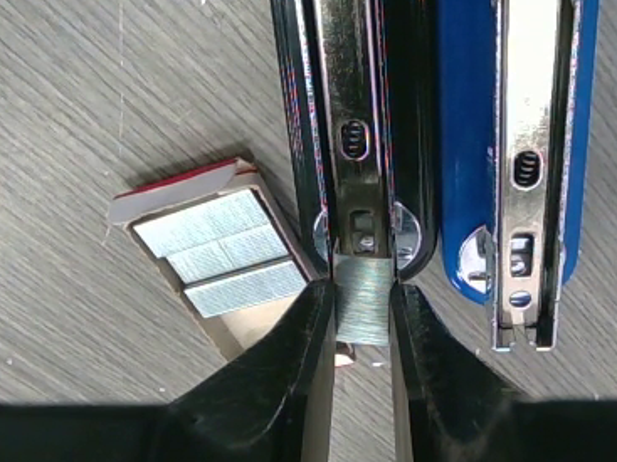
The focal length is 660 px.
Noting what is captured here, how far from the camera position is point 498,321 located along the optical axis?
0.525 feet

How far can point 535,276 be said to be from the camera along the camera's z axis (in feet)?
0.500

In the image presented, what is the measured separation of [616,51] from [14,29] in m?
0.141

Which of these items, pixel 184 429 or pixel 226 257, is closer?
pixel 184 429

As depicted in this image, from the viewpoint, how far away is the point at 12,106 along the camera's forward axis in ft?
0.573

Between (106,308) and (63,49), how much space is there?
88 mm

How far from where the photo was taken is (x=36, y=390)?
250 mm

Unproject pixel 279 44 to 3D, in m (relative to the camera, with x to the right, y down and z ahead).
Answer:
(-0.006, -0.041, 0.146)

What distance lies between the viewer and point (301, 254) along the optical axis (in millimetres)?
187

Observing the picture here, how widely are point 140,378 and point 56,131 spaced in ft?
0.323

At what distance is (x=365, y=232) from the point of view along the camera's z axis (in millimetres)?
142

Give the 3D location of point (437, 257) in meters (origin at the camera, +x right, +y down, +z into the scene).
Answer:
(0.037, 0.008, 0.188)

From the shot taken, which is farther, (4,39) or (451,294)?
(451,294)

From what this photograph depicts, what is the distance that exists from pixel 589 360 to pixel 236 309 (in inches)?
4.48

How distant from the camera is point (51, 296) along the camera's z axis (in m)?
0.217

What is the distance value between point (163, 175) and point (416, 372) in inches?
4.44

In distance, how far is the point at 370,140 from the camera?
132 millimetres

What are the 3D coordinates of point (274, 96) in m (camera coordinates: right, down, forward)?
(-0.008, -0.033, 0.163)

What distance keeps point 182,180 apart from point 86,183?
0.106ft

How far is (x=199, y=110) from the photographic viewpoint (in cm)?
16.9

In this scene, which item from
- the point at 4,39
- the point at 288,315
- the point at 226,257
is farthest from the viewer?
the point at 226,257

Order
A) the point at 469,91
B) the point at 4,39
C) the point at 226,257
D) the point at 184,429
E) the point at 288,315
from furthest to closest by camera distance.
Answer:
the point at 226,257
the point at 4,39
the point at 469,91
the point at 288,315
the point at 184,429

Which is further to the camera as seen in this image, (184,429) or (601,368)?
(601,368)
